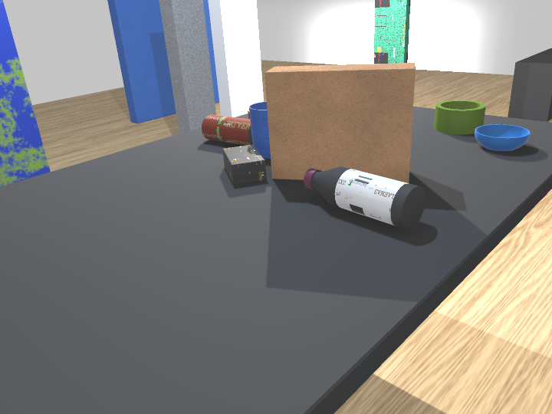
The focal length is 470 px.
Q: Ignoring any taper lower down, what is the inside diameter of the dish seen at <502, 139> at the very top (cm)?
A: 8.6 centimetres
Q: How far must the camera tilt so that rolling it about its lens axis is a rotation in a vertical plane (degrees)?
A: 24 deg
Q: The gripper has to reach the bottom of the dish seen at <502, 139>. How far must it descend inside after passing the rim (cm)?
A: 2.4 centimetres
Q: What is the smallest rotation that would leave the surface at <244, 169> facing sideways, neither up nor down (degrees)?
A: 0 deg
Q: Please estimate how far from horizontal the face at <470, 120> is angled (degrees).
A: 90 deg
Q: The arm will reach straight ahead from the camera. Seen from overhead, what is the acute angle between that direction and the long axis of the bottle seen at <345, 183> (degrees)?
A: 42 deg
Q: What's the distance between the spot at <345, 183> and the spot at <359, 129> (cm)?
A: 12.7 centimetres
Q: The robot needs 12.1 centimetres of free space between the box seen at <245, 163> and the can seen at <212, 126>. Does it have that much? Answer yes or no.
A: No
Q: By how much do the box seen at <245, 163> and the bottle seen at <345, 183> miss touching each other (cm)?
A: 10.1 centimetres
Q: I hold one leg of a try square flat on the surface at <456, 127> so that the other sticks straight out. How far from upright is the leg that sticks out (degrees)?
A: 90 deg
